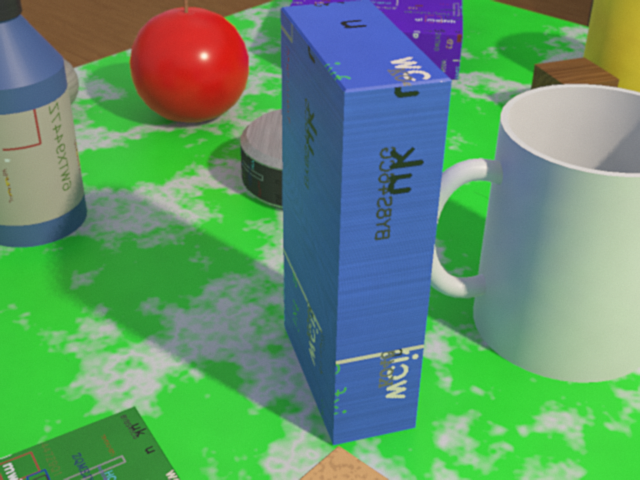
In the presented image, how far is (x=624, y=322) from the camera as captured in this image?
400 mm

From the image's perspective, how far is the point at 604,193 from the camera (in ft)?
1.185

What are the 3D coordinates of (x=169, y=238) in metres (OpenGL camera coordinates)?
(-0.088, 0.001, -0.514)

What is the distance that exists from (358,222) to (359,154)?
28 mm

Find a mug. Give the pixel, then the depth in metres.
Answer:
(559, 234), 0.379 metres

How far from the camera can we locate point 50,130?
1.565 feet

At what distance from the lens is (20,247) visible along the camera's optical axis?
504 millimetres

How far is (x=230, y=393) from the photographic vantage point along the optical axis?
40.8 cm

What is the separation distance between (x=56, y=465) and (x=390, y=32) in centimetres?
21.1

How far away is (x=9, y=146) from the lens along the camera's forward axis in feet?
1.537

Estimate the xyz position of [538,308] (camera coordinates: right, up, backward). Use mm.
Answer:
(100, -31, -403)

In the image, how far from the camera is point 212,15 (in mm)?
610

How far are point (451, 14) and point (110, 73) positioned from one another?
0.282 m

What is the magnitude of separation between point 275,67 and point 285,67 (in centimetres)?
37.0

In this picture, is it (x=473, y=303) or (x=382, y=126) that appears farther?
(x=473, y=303)

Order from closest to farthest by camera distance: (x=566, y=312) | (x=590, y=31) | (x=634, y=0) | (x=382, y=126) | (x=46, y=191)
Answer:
(x=382, y=126)
(x=566, y=312)
(x=46, y=191)
(x=634, y=0)
(x=590, y=31)

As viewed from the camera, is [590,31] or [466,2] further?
[466,2]

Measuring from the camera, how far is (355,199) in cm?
31.4
